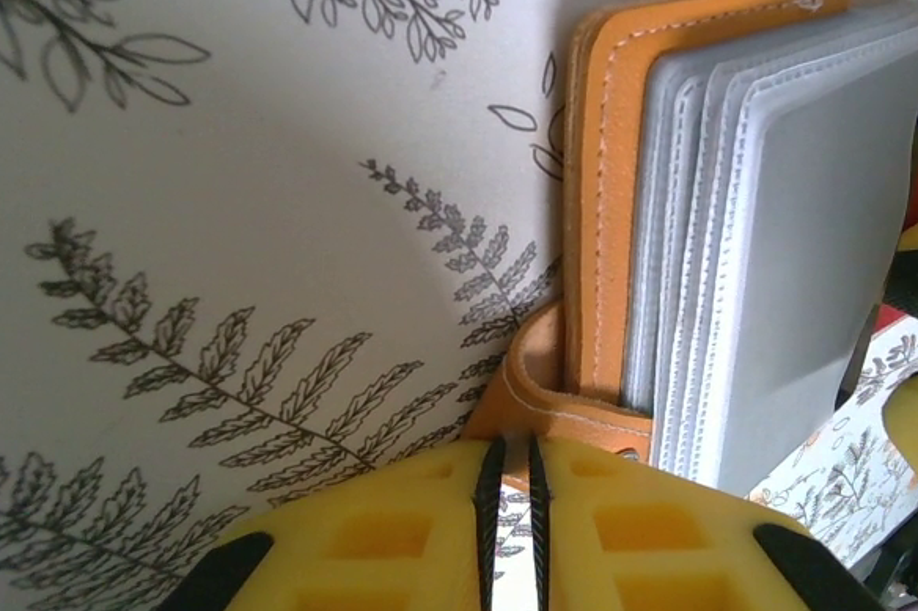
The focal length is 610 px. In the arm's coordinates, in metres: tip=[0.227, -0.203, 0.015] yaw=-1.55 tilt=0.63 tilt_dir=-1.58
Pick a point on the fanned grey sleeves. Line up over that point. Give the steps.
Fanned grey sleeves: at (810, 241)
Where the gripper would land: (512, 463)
Gap right in the image ≈ 0.048 m
Gap up in the image ≈ 0.029 m
Image right, in the arm's axes = (cos(yaw), sin(yaw)) = (cos(-1.55), sin(-1.55)) = (0.021, -1.000)
Image up, in the arm's axes = (-sin(yaw), cos(yaw)) = (1.000, 0.021)
Move = gap right × image right + gap up × image up = 0.048 × (0.021, -1.000) + 0.029 × (1.000, 0.021) = (0.030, -0.047) m
New position = tip + move = (0.227, -0.203) + (0.030, -0.047) = (0.257, -0.250) m
Distance to move = √(0.030² + (-0.047)²) = 0.056 m
Already lined up (within 0.02 m)? 0.056 ≥ 0.02, so no
